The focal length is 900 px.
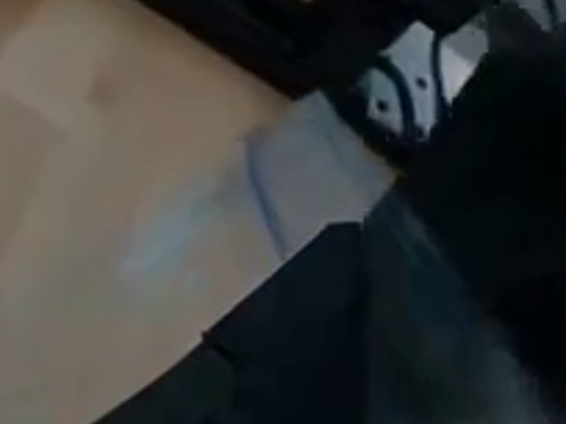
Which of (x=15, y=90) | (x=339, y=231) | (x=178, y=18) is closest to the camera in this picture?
(x=339, y=231)

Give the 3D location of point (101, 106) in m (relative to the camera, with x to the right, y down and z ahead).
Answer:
(-0.086, -0.052, 0.442)

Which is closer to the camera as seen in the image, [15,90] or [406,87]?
[15,90]

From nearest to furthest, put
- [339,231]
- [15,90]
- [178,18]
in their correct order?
[339,231]
[15,90]
[178,18]

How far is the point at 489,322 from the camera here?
0.419ft

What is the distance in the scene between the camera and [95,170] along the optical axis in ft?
1.366

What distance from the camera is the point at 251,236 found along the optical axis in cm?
44.9

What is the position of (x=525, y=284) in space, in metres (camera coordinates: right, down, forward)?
(0.034, 0.010, 0.125)

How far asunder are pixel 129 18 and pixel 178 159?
9.6 centimetres

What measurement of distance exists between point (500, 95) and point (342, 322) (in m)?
0.071

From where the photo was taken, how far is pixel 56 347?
1.159ft

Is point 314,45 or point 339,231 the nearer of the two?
point 339,231

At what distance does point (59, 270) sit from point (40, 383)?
51mm

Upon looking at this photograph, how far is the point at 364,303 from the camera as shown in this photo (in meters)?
0.096

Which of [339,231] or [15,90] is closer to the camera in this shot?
[339,231]

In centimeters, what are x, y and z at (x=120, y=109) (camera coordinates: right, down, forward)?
(-7.8, -5.1, 44.8)

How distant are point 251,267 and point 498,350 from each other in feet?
1.024

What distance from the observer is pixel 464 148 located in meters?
0.142

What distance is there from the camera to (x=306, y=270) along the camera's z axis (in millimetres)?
91

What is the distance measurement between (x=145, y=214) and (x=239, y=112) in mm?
110

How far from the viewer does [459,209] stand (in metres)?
0.137

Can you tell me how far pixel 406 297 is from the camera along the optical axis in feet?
0.441

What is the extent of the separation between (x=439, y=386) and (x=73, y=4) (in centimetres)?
39.1
